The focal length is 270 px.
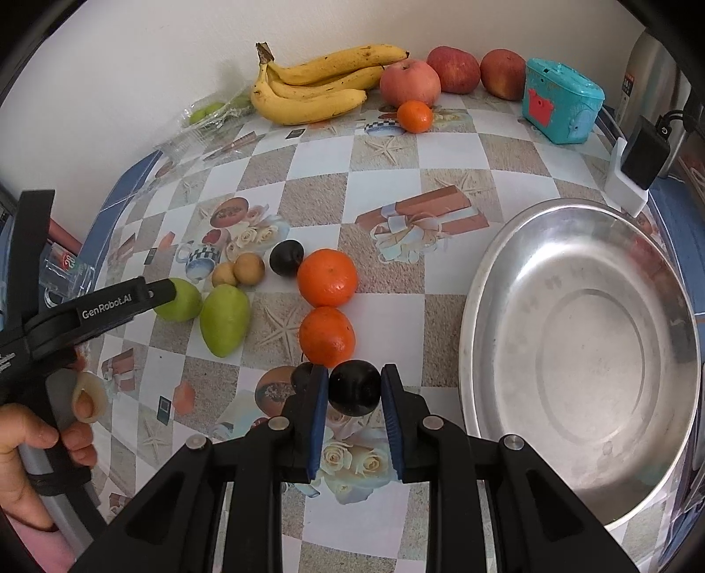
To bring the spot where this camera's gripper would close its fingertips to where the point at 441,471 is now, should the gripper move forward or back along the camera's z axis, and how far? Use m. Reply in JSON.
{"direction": "back", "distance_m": 0.075}

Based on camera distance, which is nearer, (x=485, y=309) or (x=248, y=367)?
(x=485, y=309)

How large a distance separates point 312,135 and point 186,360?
0.903ft

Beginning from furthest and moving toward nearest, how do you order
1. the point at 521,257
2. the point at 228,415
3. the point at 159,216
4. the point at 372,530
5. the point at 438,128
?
the point at 159,216 → the point at 438,128 → the point at 228,415 → the point at 521,257 → the point at 372,530

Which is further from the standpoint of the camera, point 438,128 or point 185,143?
point 185,143

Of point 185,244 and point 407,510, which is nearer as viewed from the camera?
point 407,510

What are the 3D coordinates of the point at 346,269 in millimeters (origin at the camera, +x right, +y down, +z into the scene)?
(-3, -21, 168)

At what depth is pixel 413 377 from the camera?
0.523 feet

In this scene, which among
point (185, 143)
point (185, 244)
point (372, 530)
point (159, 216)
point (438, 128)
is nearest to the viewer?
point (372, 530)

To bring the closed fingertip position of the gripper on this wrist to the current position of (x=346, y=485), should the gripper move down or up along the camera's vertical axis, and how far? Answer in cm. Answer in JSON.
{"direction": "down", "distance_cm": 7.8}

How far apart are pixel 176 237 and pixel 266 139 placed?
170mm

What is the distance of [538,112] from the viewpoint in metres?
0.187

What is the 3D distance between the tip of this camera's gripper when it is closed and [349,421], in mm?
47

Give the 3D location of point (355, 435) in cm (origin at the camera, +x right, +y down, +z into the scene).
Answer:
(0.3, 8.2, 15.4)

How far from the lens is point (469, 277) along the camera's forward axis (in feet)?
0.567

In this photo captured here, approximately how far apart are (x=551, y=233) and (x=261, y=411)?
0.797 feet

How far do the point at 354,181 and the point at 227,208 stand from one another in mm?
143

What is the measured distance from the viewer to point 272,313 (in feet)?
0.656

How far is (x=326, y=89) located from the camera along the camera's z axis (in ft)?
0.884

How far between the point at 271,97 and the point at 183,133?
0.506ft

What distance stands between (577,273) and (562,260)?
17mm

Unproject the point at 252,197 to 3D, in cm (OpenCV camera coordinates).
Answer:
(-10.4, -11.1, 25.5)

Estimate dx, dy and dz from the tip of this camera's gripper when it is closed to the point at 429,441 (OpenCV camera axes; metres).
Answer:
(0.022, 0.004, -0.060)

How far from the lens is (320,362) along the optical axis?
0.501 ft

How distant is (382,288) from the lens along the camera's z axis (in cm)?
18.6

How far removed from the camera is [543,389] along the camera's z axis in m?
0.134

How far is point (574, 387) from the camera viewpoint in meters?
0.127
